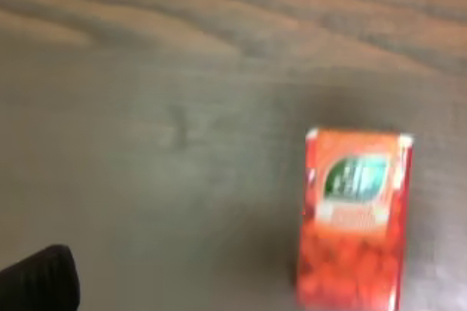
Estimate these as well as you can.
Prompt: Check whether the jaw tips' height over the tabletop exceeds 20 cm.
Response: no

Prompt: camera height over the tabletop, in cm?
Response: 18.6 cm

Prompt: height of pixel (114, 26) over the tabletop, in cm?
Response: 0.0 cm

